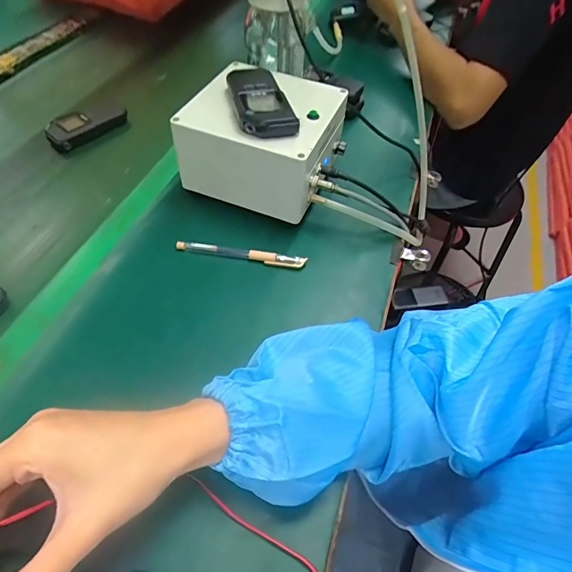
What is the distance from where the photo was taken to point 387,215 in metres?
0.48

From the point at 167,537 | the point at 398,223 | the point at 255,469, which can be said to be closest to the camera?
the point at 255,469

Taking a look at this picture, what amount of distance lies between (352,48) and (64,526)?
824 mm

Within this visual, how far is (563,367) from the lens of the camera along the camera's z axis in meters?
0.23

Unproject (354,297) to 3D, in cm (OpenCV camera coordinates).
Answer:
(7.5, 1.2, 44.3)

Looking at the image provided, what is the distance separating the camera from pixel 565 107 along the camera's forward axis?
817 mm

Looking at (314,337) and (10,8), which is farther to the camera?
(10,8)

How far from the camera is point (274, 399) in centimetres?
26.7

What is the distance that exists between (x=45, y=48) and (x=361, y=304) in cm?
75.0

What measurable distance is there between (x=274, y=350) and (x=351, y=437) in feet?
0.32

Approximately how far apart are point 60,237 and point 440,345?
440 mm

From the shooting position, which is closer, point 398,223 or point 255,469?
point 255,469

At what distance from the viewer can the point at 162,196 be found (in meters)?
0.50

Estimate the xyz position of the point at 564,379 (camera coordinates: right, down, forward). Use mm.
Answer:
(163, 55, 236)

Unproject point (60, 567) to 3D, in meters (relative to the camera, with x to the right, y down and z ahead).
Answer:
(-0.118, 0.147, 0.211)

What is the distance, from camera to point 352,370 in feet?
1.00

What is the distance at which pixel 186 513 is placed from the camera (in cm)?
30.9

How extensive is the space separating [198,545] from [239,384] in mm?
131

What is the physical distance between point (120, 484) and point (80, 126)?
53.5 cm

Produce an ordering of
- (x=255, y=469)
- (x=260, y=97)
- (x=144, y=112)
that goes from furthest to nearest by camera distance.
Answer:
(x=144, y=112) → (x=260, y=97) → (x=255, y=469)

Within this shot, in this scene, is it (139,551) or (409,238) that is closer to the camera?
(139,551)

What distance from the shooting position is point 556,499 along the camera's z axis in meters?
0.23

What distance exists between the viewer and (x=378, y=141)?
1.769 feet
